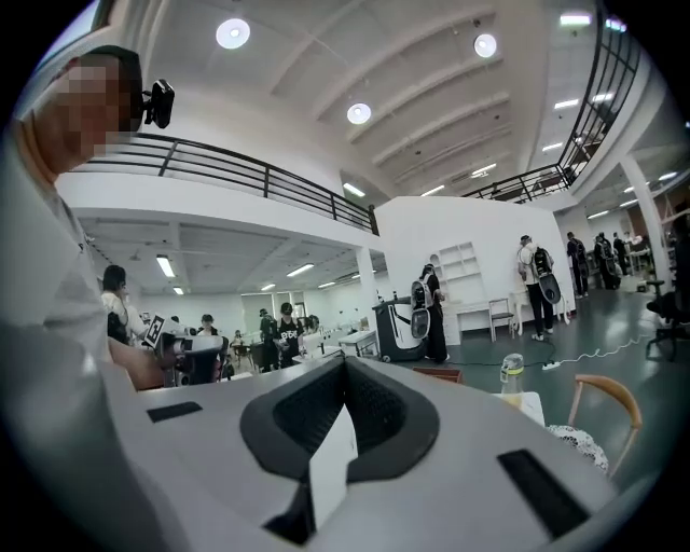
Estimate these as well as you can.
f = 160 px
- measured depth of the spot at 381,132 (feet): 13.4
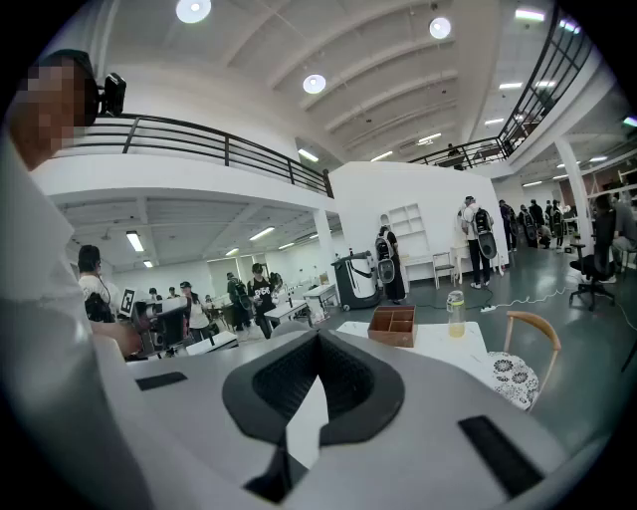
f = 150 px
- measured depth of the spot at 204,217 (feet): 8.4
